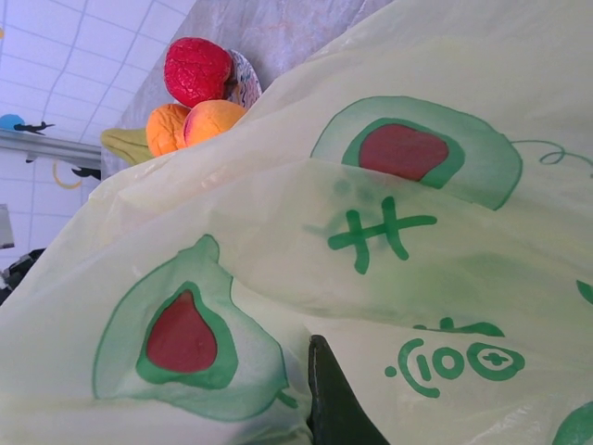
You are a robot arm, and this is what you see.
Operator: Find the real distance, not the image one, between the red fruit at (x=198, y=67) and the green hash-like cross at (x=394, y=226). No need to be exact.
Robot: roughly 0.25 m
Operator: Which is further off, the green hash-like cross at (x=394, y=226) or the red fruit at (x=198, y=67)?
Robot: the red fruit
Operator: Planning a pinch grasp: is the red fruit at (x=198, y=67) narrower than the 0.04 m finger gap? Return a boolean.
Robot: false
